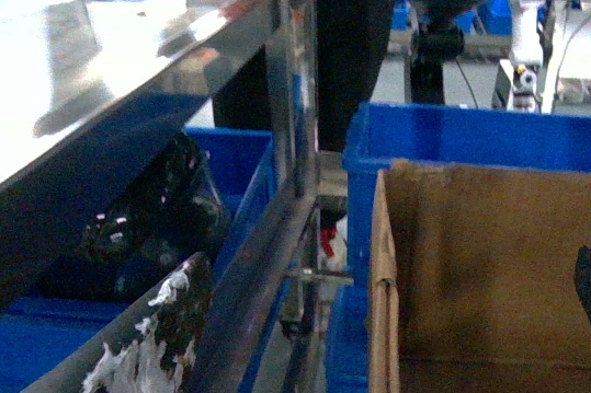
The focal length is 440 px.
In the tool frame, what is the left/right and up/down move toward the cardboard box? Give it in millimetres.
Needs 108 mm to the right and 284 mm down to point at the cardboard box.

